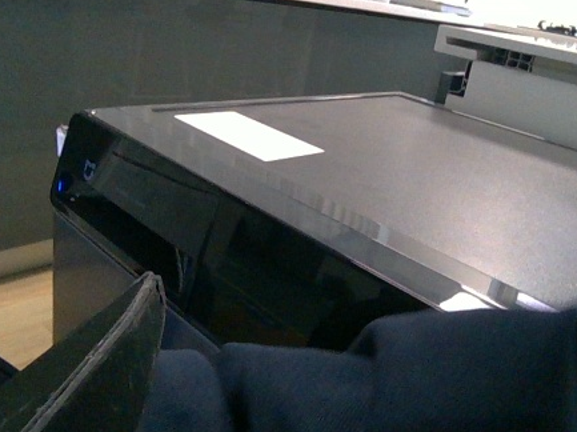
### What's the hand-relative offset to the clothes at (432, 395)?
right 13 mm; down 23 mm; back 8 mm

### Would you say the dark-topped appliance at (459, 170) is left or right of the gripper?
right

### What's the forward offset of the dark-topped appliance at (459, 170) from the fingertips along the tool axis?
369 mm

